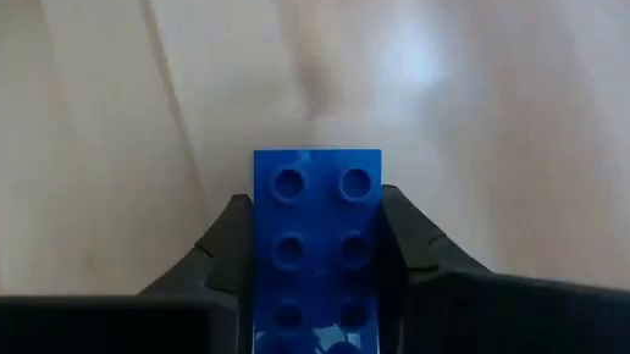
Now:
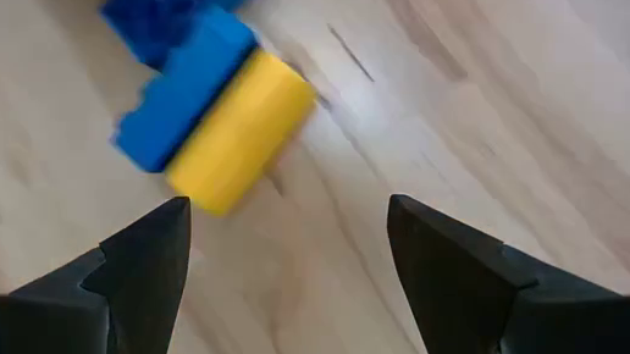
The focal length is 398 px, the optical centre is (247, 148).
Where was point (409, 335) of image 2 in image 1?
out of view
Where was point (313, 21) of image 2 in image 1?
out of view
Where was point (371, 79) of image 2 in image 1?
out of view
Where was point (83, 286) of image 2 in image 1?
on the gripper
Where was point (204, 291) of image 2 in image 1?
out of view
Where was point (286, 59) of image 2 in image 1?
out of view
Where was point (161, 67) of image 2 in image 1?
out of view
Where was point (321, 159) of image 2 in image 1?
out of view
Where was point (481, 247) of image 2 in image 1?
on the gripper
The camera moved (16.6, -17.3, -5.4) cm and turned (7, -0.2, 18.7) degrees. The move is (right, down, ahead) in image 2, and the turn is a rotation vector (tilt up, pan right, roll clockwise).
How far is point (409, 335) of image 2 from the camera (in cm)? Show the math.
Match in image 1: out of view, so can't triangulate
Estimated depth ≈ 15.1 cm
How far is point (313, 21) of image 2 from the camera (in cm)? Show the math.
Match in image 1: out of view, so can't triangulate
Estimated depth ≈ 16.5 cm
